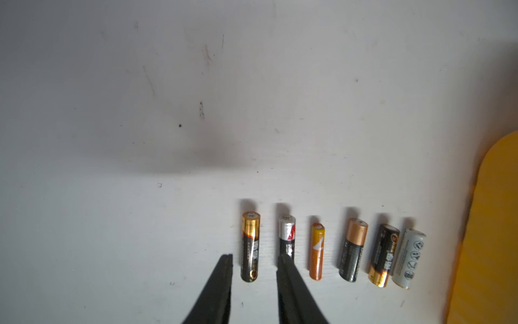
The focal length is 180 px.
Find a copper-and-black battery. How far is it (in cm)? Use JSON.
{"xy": [357, 226], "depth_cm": 14.9}
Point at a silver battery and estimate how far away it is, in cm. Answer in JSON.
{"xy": [412, 243], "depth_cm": 15.7}
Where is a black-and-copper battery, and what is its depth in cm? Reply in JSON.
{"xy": [382, 260], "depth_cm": 15.5}
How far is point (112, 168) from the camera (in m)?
0.13
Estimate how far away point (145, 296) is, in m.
0.15
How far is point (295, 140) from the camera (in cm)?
14.4
